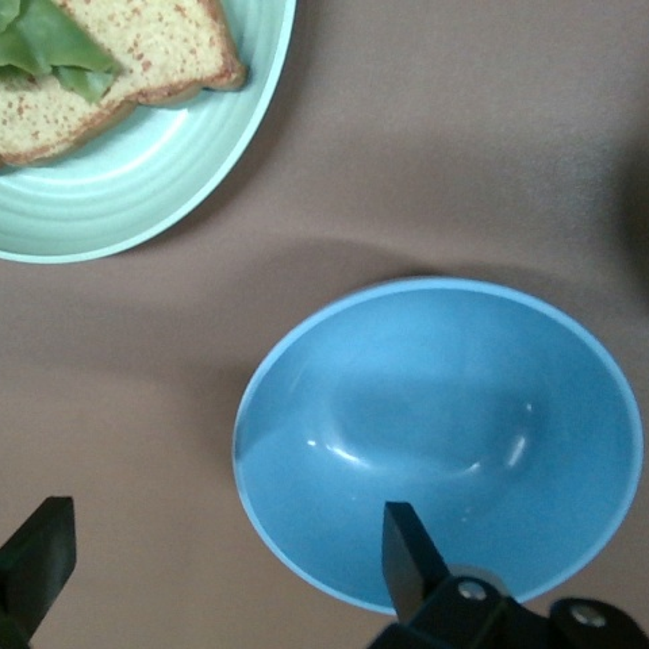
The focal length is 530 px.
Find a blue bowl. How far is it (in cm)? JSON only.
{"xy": [454, 398], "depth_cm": 22.4}
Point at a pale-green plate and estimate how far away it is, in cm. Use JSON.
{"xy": [110, 196], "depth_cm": 21.3}
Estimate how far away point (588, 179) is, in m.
0.192
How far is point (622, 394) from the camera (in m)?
0.160
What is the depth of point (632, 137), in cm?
18.6
